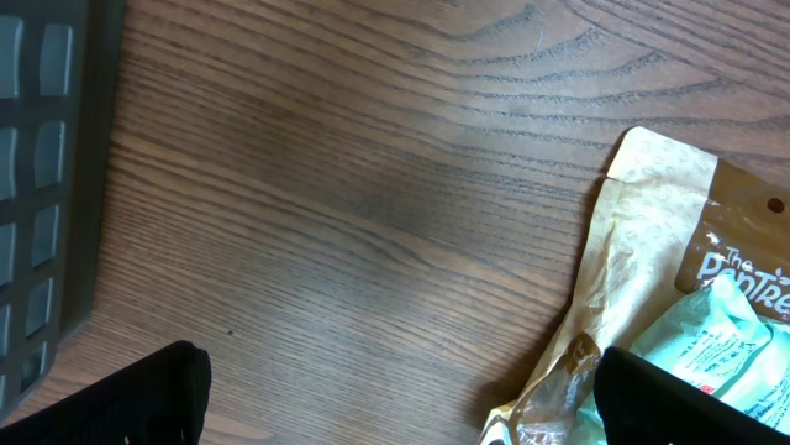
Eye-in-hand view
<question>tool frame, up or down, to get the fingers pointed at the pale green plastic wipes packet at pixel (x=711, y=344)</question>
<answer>down</answer>
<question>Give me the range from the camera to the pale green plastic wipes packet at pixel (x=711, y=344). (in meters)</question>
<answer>0.157</answer>
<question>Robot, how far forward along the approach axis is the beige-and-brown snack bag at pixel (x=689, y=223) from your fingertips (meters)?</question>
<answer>0.097</answer>
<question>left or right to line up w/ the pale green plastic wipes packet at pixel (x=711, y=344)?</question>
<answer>right</answer>
